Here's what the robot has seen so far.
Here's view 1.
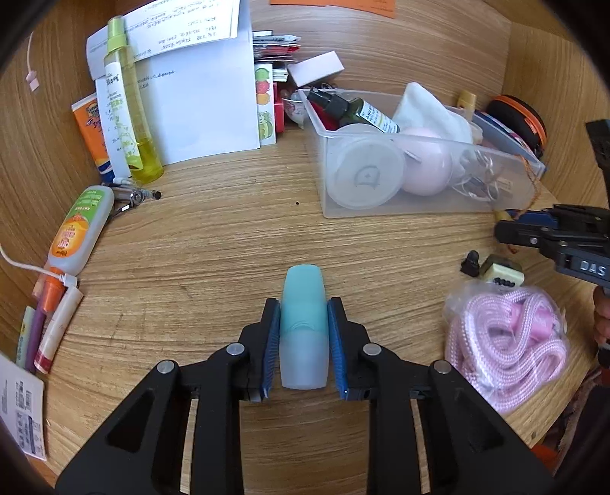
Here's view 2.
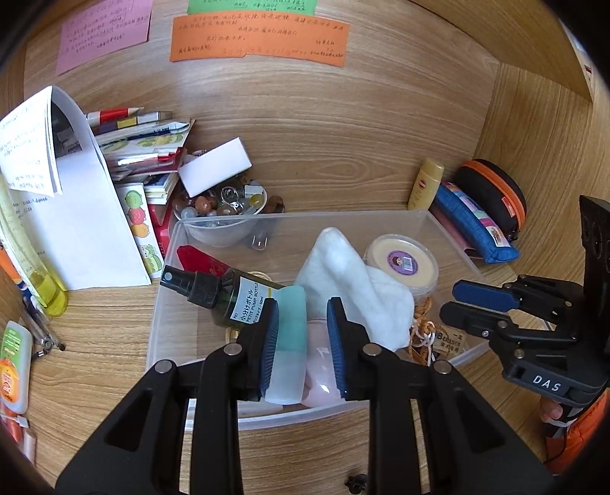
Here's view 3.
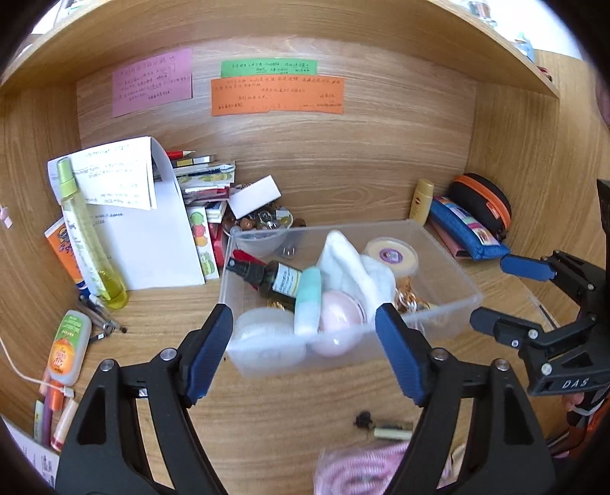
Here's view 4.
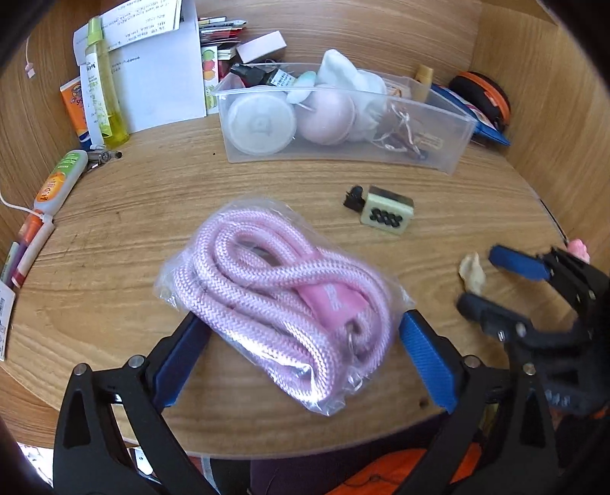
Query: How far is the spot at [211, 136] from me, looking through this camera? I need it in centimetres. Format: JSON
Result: {"estimate_cm": 24.4}
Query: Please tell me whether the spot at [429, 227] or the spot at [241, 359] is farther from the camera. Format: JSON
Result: {"estimate": "spot at [429, 227]"}
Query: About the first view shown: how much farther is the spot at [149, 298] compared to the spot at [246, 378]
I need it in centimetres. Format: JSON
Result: {"estimate_cm": 6.6}
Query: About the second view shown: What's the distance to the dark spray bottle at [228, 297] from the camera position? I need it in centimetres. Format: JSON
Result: {"estimate_cm": 13.6}
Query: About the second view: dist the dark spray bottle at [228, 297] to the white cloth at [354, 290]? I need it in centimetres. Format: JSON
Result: {"estimate_cm": 7.6}
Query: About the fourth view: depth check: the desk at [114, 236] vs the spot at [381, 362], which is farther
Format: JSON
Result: {"estimate": "desk at [114, 236]"}
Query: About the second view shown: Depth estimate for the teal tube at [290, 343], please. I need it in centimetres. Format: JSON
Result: {"estimate_cm": 11.9}
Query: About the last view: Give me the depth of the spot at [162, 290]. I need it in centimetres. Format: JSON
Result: {"estimate_cm": 12.3}
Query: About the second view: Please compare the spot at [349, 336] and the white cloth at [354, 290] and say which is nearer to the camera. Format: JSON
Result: {"estimate": "spot at [349, 336]"}
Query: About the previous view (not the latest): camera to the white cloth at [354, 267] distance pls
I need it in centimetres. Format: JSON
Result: {"estimate_cm": 21.7}
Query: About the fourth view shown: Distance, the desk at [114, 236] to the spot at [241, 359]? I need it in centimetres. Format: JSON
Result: {"estimate_cm": 14.5}
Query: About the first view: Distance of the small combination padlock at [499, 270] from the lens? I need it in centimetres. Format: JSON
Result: {"estimate_cm": 12.0}
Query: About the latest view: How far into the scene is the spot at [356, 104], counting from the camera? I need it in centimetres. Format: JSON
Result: {"estimate_cm": 16.8}
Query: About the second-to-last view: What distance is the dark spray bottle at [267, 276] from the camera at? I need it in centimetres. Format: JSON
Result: {"estimate_cm": 22.8}
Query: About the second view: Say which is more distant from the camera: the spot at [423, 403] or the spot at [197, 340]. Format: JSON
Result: {"estimate": "spot at [197, 340]"}
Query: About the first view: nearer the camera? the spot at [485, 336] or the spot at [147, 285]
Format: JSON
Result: {"estimate": "spot at [485, 336]"}
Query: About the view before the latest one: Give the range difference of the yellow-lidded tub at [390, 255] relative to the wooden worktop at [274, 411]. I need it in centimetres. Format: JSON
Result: {"estimate_cm": 9.0}
